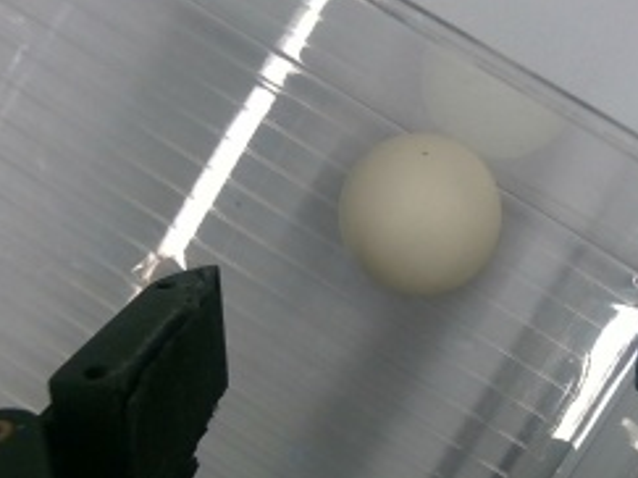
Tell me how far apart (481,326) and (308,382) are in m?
0.056

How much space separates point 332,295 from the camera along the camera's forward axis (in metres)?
0.176

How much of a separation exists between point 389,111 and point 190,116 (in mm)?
62

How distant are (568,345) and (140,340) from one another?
0.435ft

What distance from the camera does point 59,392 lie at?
0.223 ft

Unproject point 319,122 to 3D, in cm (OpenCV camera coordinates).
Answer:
(0.0, -3.5, 17.7)

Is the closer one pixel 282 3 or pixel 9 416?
pixel 9 416

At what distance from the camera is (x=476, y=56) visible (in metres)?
0.170

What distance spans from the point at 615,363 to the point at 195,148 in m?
0.144

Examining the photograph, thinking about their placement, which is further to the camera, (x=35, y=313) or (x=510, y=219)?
(x=35, y=313)

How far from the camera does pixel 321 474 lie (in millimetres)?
176

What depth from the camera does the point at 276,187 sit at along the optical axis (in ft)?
0.587

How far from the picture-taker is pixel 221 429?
18.2 cm

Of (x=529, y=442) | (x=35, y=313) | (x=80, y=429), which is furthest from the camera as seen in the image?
(x=35, y=313)

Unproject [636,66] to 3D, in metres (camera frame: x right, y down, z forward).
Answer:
(0.095, -0.051, 0.162)

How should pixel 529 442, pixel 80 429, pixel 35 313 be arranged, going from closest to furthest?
pixel 80 429
pixel 529 442
pixel 35 313

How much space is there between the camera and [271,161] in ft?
0.588

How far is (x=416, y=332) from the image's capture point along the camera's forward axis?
17.1cm

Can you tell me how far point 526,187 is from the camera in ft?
0.549

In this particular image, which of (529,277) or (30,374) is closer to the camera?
(529,277)

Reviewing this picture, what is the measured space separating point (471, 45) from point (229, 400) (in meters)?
0.132

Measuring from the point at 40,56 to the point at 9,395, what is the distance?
109 millimetres

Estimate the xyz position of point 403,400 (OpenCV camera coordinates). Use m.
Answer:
(0.026, 0.050, 0.172)
